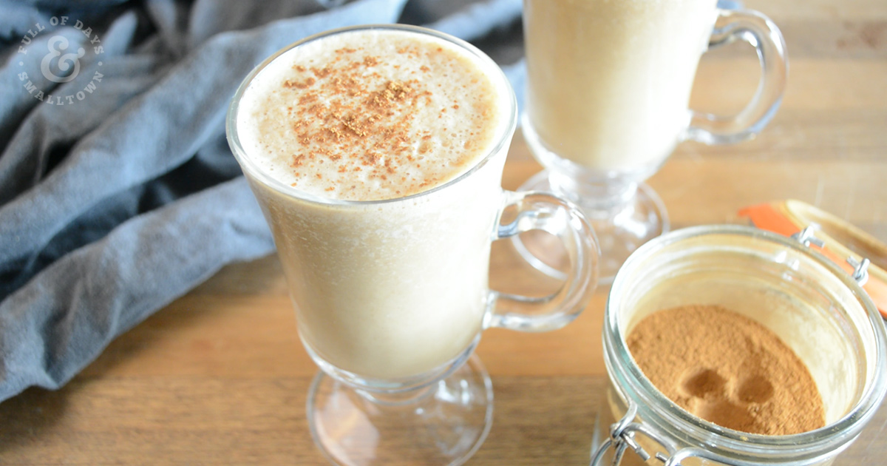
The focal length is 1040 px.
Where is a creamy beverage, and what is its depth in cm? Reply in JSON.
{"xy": [381, 191], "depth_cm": 26.5}
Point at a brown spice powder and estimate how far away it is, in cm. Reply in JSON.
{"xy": [726, 369], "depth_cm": 30.2}
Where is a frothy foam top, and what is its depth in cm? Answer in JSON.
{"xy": [372, 115], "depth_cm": 28.2}
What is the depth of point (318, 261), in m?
0.281
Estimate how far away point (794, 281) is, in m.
0.307
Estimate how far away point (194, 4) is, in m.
0.451
